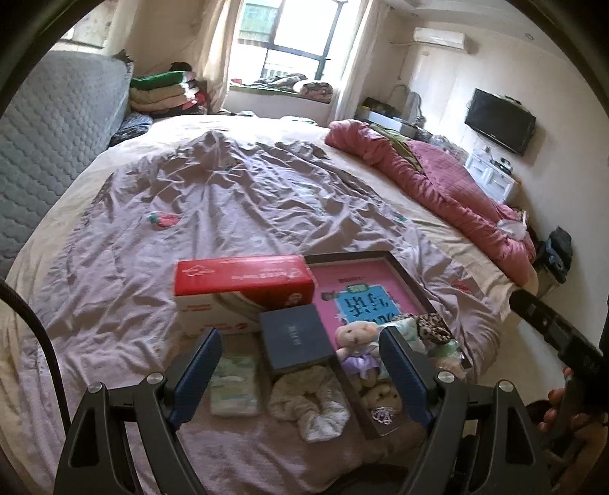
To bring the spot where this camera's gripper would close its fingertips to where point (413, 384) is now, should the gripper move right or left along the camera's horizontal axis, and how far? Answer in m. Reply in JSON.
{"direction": "right", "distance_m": 0.042}

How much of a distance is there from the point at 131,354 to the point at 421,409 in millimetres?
309

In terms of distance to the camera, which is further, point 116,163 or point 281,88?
point 281,88

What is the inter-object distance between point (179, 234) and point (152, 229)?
0.06 m

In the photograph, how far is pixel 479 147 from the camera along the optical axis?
1.68 m

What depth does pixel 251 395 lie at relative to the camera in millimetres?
225

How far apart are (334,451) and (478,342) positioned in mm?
379

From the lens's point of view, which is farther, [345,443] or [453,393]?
[345,443]

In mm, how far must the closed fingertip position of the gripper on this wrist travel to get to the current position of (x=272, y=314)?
145

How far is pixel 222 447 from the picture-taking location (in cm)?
18.1

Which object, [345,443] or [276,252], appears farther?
[276,252]

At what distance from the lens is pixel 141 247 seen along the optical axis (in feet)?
1.17

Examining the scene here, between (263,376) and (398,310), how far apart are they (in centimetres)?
26.0

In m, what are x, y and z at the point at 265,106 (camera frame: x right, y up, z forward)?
(-0.448, 1.940, 2.343)

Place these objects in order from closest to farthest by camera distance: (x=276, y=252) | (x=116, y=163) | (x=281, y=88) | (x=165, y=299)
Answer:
(x=165, y=299) < (x=276, y=252) < (x=116, y=163) < (x=281, y=88)

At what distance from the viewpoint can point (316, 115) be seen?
8.670 feet

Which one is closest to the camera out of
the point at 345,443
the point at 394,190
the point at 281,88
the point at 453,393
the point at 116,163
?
the point at 453,393

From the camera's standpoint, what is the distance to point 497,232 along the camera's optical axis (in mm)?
681

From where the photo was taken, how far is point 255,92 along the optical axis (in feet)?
7.17

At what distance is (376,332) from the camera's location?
285 millimetres

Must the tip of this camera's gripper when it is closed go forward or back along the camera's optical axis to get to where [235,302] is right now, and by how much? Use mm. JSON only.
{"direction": "forward", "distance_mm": 127}

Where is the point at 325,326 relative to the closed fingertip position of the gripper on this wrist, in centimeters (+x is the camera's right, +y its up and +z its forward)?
(3.4, -5.3, 20.1)

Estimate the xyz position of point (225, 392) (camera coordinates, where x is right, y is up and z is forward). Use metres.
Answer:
(-0.084, -0.139, 0.220)

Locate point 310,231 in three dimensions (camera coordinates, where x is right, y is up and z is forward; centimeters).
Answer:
(1.8, 7.2, 48.4)

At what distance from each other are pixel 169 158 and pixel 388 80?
334.1 centimetres

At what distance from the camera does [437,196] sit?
80.0 cm

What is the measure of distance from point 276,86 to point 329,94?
693 mm
